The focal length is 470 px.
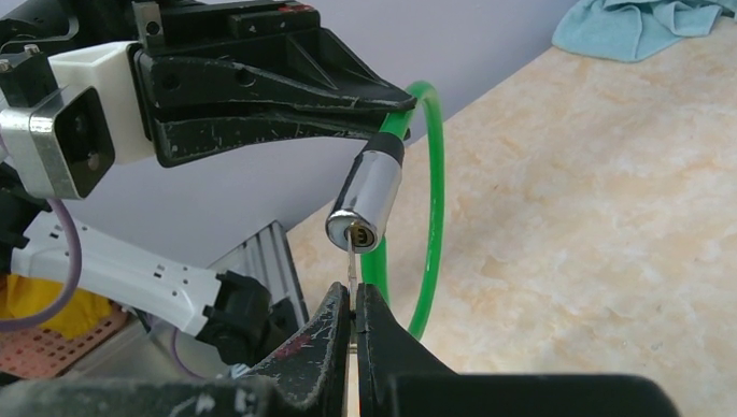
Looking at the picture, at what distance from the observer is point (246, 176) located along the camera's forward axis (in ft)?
2.638

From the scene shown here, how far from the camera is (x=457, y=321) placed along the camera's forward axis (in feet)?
1.715

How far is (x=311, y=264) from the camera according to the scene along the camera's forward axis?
728 millimetres

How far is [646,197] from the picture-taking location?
507 mm

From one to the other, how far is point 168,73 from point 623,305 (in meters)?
0.435

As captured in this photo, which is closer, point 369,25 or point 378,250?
point 378,250

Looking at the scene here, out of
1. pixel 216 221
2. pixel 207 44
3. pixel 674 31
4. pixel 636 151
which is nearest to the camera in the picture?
pixel 207 44

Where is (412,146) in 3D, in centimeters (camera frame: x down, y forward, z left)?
(-10.5, 80.1, -7.5)

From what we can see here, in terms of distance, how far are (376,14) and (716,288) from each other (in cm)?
57.4

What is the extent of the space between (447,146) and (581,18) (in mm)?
297

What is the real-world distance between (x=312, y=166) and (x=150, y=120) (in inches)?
23.75

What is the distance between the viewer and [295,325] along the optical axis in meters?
0.646

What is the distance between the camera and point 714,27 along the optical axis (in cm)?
62.8

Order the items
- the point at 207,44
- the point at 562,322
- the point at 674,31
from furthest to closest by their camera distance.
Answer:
the point at 674,31, the point at 562,322, the point at 207,44

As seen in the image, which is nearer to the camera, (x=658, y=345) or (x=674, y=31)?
(x=658, y=345)

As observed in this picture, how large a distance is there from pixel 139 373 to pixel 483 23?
0.821 m

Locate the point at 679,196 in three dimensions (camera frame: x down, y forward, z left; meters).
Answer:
(-0.013, 0.488, -0.329)

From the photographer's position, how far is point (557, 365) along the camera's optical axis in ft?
1.419

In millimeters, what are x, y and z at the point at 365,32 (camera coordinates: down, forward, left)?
(-274, 737, 5)

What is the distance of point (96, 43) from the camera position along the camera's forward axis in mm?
239

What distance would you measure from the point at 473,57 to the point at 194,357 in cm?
67.7

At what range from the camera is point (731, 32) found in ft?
1.993

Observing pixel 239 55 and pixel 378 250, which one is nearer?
pixel 378 250
